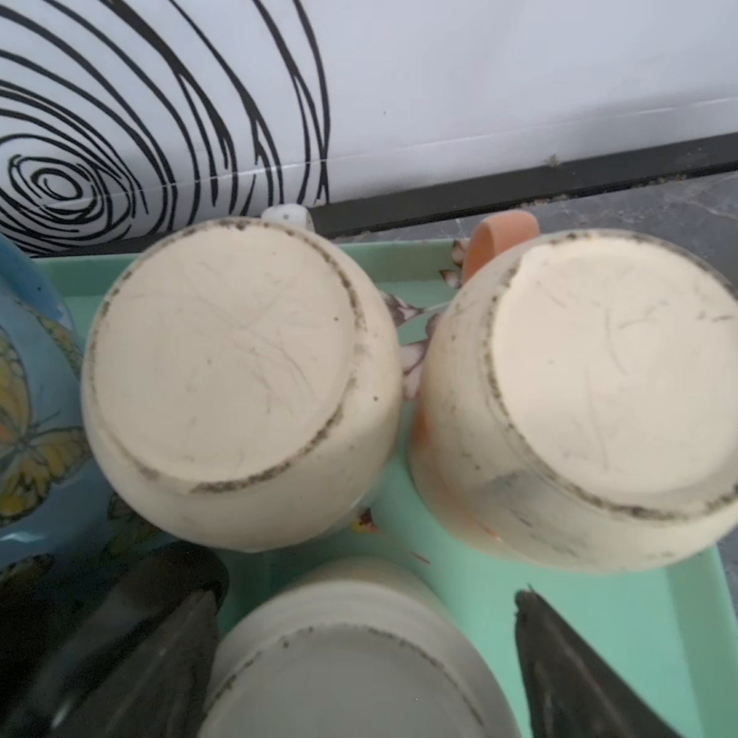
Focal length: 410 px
Q1. vertical gripper-frame offset to the green tray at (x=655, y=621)? A rough figure will do. Say it as you would aloud.
A1. down: seven centimetres

Q2. How far is the green tray in front of your fingers, counting only the gripper's forward direction? A rough figure will do. Say it as you would aloud.
A2. four centimetres

Q3. How far sideways must you move the gripper to be aligned with the mug at (x=594, y=444)? A rough figure will do. Say it as you would aloud.
A3. right: five centimetres

